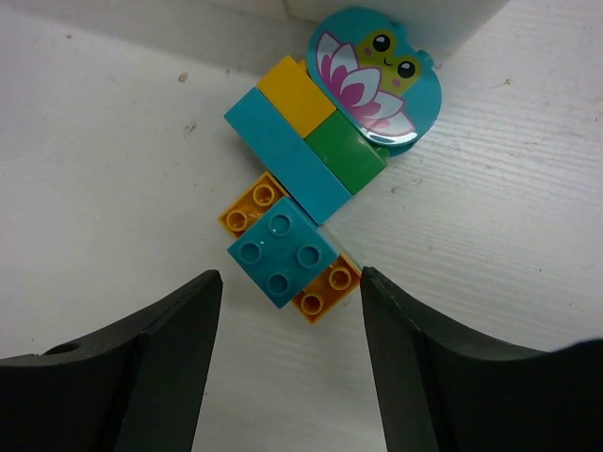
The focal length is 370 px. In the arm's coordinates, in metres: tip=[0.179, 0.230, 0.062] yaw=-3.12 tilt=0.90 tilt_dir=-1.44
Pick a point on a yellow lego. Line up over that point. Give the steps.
Yellow lego: at (287, 87)
Going straight down, the gripper lands at: (290, 276)
Gap right in the picture ≈ -0.001 m
Gap up in the picture ≈ 0.079 m
Picture right, in the arm's axes = (cos(yaw), sin(yaw)) = (cos(-3.12), sin(-3.12)) = (-1.000, -0.022)
Picture up, in the arm's axes = (-sin(yaw), cos(yaw)) = (0.022, -1.000)
Move = gap right · picture right + gap up · picture up = -0.001 · (-1.000, -0.022) + 0.079 · (0.022, -1.000) = (0.003, -0.079) m
Goal = tip + move = (0.179, 0.230) + (0.003, -0.079) = (0.182, 0.151) m
Length of the move = √(0.003² + (-0.079)²) = 0.079 m
Lined up to begin with (within 0.02 m)? 0.079 ≥ 0.02, so no
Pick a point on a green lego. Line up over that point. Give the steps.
Green lego: at (335, 140)
Going straight down, the gripper lands at: (290, 276)
Gap right in the picture ≈ 0.018 m
Gap up in the picture ≈ 0.056 m
Picture right, in the arm's axes = (cos(yaw), sin(yaw)) = (cos(-3.12), sin(-3.12)) = (-1.000, -0.022)
Picture up, in the arm's axes = (-sin(yaw), cos(yaw)) = (0.022, -1.000)
Move = gap right · picture right + gap up · picture up = 0.018 · (-1.000, -0.022) + 0.056 · (0.022, -1.000) = (-0.017, -0.056) m
Goal = tip + move = (0.179, 0.230) + (-0.017, -0.056) = (0.162, 0.174) m
Length of the move = √((-0.017)² + (-0.056)²) = 0.059 m
Lined up to begin with (within 0.02 m)? 0.059 ≥ 0.02, so no
